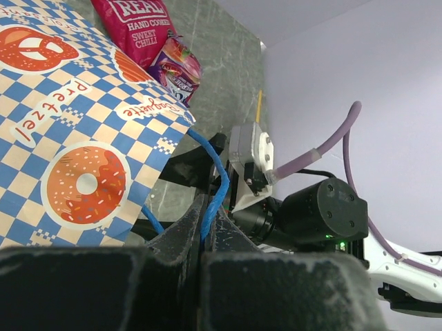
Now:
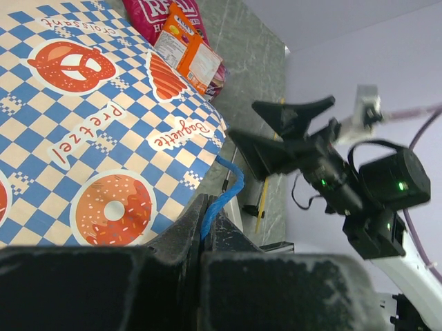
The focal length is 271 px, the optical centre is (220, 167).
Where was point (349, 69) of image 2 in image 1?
[323, 58]
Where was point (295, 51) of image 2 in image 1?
[271, 46]
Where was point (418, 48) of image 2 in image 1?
[386, 33]
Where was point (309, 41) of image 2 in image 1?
[282, 34]
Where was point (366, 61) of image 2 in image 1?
[338, 49]
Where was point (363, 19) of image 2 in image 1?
[332, 10]
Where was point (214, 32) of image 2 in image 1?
[187, 31]
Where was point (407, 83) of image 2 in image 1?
[378, 68]
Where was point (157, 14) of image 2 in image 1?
[129, 13]
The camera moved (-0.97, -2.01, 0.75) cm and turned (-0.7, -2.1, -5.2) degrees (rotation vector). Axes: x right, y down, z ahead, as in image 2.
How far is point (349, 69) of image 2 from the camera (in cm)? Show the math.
Match in image 1: (323, 58)
Lens distortion: small
Corrected for the turn = (323, 58) rotated by (0.7, 2.1, 5.2) degrees = (345, 63)
Disparity in y = 63 - 69 = -6 px, too small to triangulate
Estimated depth: about 87.4 cm
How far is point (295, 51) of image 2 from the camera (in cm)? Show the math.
Match in image 1: (271, 46)
Lens distortion: small
Corrected for the turn = (271, 46) rotated by (0.7, 2.1, 5.2) degrees = (293, 47)
Disparity in y = 47 - 51 = -4 px, too small to triangulate
Estimated depth: about 101.2 cm
